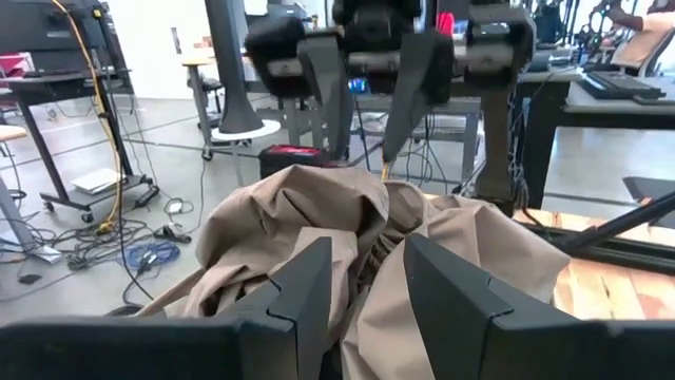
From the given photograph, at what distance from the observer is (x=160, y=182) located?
3.035 metres

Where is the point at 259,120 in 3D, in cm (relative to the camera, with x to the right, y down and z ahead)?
(-45.6, -41.3, 193.9)

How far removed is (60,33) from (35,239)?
130.6 cm

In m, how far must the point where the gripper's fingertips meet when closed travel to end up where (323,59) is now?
0.158

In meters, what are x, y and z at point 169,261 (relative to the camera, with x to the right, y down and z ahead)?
(-1.001, 0.395, 1.988)

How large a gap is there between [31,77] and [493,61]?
2.822 m

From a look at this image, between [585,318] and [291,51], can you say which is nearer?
[291,51]

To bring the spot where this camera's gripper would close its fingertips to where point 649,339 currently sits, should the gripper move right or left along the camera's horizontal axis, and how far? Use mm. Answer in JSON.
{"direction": "right", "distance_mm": 21}

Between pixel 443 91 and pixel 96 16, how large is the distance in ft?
8.788

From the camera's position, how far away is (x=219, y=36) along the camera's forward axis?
5.433ft

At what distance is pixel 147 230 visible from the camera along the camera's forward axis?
2301mm

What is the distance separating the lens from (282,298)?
6.5cm

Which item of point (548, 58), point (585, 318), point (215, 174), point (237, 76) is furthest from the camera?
point (215, 174)

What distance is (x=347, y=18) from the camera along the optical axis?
0.766 ft

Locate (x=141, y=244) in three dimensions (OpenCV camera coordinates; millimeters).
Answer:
(-1258, 321, 2151)

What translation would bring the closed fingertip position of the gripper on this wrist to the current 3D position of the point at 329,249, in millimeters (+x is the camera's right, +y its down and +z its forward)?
(-13, -3, -13)

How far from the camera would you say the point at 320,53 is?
225 mm

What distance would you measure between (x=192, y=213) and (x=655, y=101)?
2524mm

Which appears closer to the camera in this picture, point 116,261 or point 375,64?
point 375,64

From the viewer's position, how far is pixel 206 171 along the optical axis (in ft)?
10.617

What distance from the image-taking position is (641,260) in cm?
63.8

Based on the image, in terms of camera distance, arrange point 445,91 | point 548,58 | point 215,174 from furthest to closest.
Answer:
point 215,174 → point 548,58 → point 445,91

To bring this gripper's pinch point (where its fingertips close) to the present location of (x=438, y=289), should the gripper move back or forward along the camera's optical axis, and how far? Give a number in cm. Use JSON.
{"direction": "back", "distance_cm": 2.9}

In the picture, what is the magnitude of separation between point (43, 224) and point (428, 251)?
3.205 metres

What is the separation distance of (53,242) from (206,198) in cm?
99.1

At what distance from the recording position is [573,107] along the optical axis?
3.206 feet

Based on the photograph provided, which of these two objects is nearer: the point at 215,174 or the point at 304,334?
the point at 304,334
